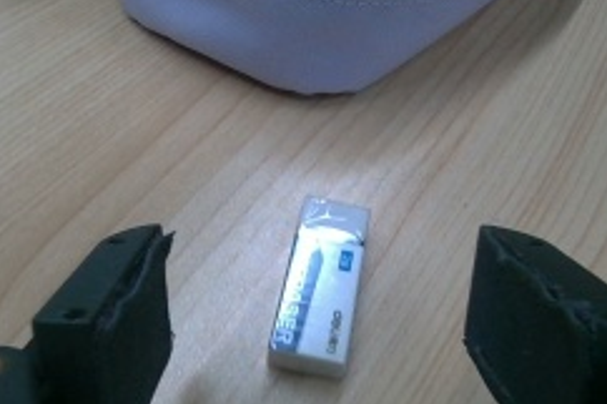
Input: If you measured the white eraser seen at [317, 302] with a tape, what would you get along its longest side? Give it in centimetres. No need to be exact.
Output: Roughly 4 cm at its longest.
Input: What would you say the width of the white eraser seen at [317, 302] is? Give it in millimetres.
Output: 18 mm
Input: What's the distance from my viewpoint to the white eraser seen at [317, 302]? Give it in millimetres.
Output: The white eraser seen at [317, 302] sits about 125 mm away.
